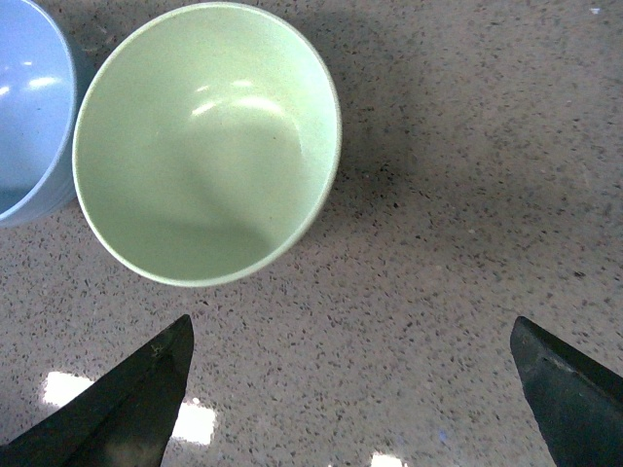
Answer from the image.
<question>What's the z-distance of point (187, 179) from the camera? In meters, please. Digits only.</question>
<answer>0.237</answer>
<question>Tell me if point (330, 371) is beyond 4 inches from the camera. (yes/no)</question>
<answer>yes</answer>
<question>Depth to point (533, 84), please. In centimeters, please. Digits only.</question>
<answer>20.6</answer>
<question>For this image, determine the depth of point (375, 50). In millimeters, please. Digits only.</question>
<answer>225</answer>
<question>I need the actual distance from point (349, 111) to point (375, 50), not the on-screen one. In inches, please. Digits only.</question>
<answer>1.5</answer>
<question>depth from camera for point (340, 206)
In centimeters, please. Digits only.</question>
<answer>22.1</answer>
